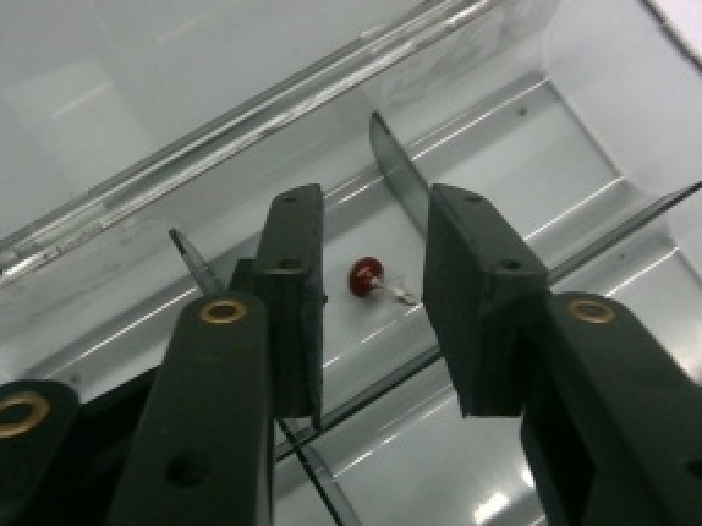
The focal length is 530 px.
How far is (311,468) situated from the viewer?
0.473 feet

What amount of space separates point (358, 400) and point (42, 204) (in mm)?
110

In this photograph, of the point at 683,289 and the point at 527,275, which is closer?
the point at 527,275

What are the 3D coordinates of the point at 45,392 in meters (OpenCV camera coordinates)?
(-0.038, 0.016, 0.065)

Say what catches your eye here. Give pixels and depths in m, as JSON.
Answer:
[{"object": "small red-headed pin", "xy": [365, 277], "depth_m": 0.153}]

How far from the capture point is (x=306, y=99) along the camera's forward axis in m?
0.115

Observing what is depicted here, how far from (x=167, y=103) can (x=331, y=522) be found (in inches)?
5.18

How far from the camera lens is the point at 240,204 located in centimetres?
14.5

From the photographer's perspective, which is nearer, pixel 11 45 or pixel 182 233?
pixel 182 233

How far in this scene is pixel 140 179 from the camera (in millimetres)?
111

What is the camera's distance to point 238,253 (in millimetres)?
154

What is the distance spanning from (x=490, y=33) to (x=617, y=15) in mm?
40

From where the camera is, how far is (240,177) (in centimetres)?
12.8

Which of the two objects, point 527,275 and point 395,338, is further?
point 395,338

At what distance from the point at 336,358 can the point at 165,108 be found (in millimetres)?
93

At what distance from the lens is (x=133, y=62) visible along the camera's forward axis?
0.545 feet

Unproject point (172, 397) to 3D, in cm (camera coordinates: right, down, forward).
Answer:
(-2.1, 1.6, 6.2)

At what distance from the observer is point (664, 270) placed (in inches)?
6.06
